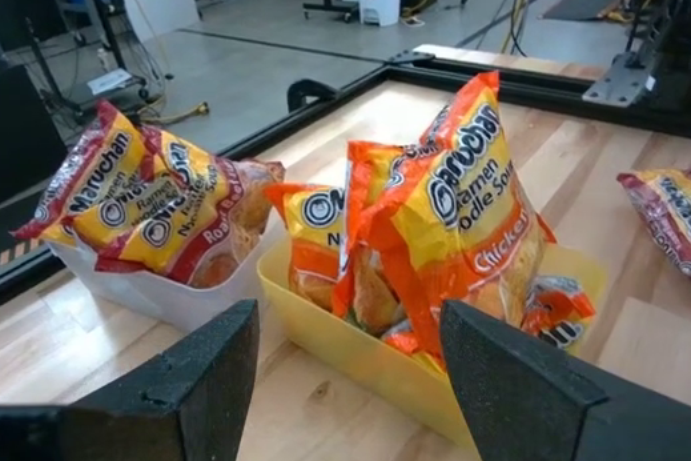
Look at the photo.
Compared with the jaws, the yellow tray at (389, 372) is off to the right.
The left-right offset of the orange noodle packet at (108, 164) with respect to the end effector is 17.6 cm to the left.
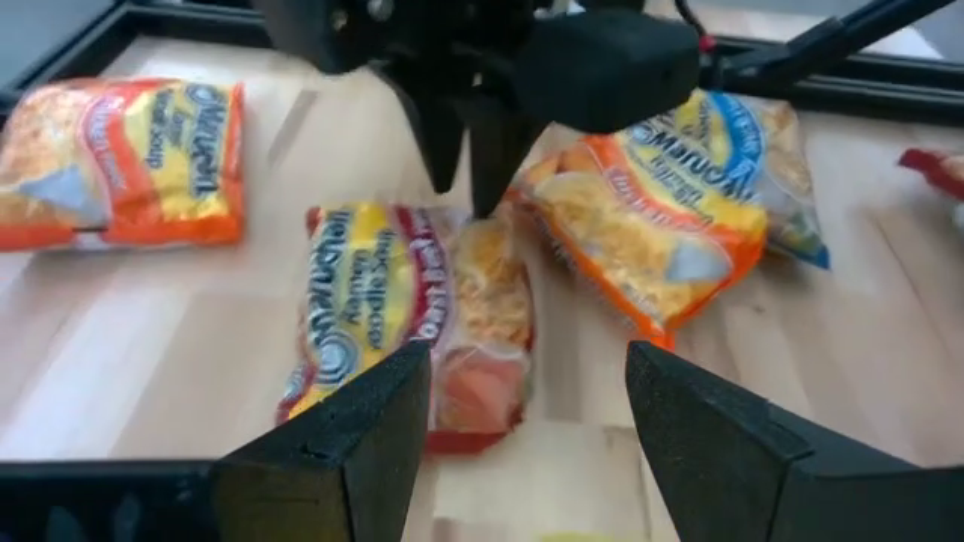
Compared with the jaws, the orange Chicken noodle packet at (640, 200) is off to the right.
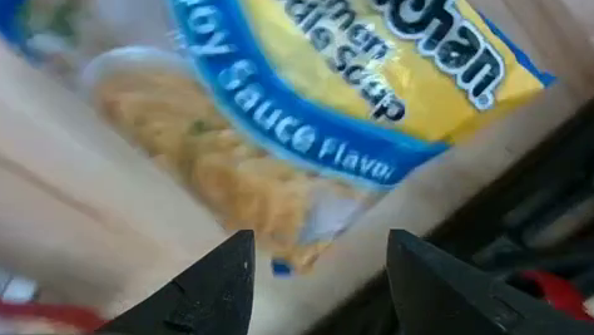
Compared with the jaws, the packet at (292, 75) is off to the left.
